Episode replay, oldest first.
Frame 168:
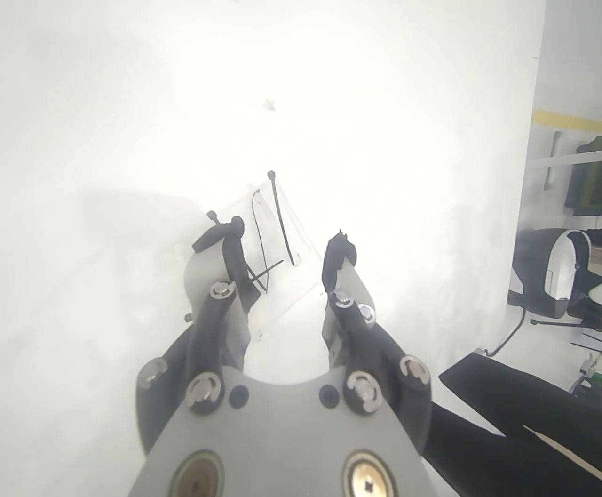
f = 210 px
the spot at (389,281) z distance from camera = 0.277 m
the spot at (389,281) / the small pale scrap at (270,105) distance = 0.243 m
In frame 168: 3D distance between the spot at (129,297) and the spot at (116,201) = 0.070 m
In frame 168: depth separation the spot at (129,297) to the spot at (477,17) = 0.106 m
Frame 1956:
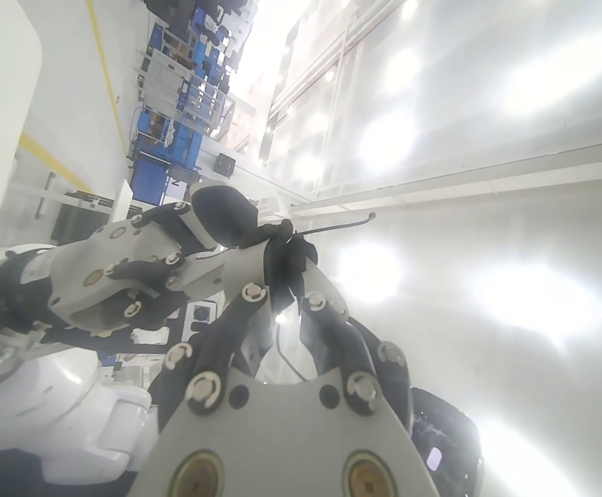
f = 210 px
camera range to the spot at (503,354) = 3.551 m
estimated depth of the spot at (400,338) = 4.910 m
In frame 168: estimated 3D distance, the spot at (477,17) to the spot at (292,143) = 0.310 m
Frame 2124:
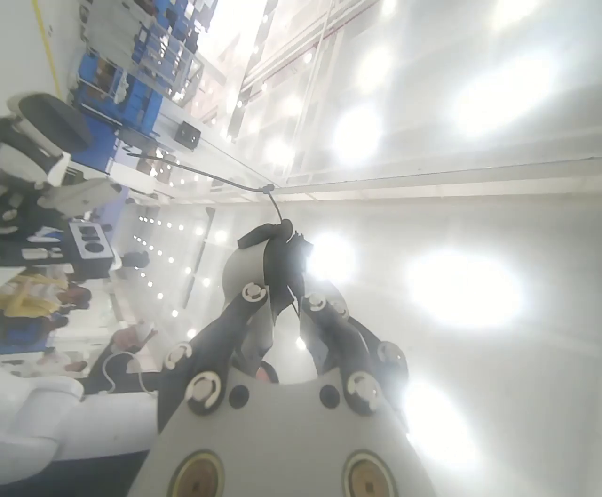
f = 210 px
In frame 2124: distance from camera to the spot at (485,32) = 4.660 m
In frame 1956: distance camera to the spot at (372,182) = 6.390 m
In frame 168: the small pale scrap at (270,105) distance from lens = 0.180 m
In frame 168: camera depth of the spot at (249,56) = 0.168 m
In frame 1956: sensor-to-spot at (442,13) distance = 5.542 m
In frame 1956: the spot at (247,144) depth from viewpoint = 8.473 m
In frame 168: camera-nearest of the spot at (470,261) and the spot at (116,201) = the spot at (116,201)
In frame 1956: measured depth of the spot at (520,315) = 3.511 m
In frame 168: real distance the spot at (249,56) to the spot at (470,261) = 0.423 m
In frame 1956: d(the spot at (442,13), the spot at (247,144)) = 6.747 m
